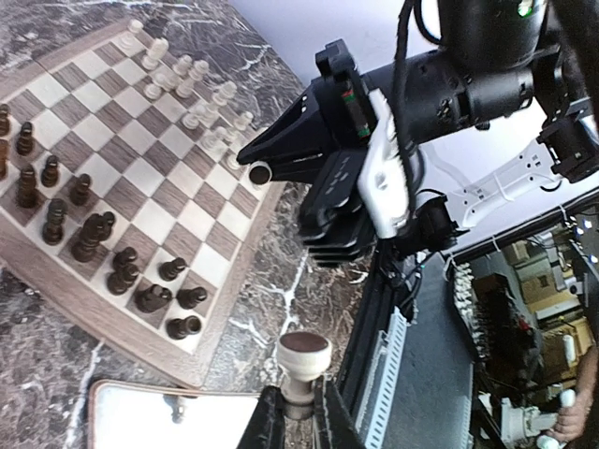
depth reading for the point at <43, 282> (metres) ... 0.17
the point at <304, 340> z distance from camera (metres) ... 0.09
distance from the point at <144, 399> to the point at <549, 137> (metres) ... 0.54
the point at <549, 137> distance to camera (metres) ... 0.33
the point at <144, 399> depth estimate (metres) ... 0.20
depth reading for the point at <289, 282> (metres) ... 0.37
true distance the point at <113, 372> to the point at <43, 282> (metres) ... 0.08
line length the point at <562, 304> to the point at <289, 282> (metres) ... 5.47
